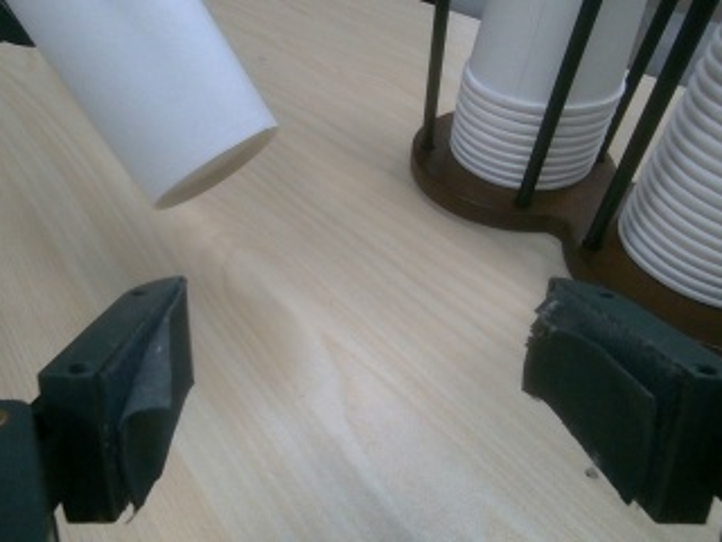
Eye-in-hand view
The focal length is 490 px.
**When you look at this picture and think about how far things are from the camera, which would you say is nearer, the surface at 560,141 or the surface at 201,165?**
surface at 201,165

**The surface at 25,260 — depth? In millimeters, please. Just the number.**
217

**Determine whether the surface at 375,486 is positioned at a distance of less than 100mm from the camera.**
no

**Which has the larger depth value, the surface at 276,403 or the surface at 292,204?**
surface at 292,204

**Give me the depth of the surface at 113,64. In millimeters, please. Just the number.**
142

